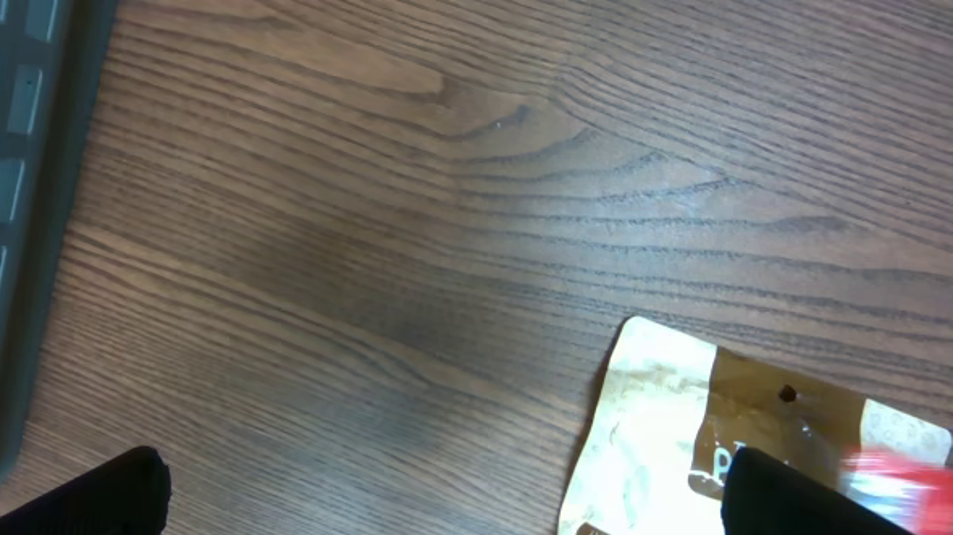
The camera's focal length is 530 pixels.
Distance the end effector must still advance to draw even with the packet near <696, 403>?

127 mm

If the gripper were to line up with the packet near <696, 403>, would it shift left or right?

Right

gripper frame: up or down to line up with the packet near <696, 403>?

Down

